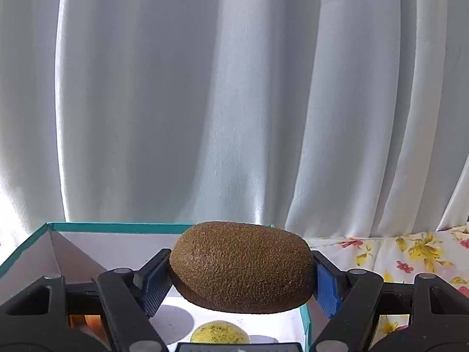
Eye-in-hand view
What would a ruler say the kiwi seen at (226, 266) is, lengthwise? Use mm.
approx. 57 millimeters
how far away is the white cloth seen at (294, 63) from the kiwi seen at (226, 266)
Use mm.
approx. 341 millimeters
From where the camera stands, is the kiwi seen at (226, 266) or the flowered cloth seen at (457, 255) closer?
the kiwi
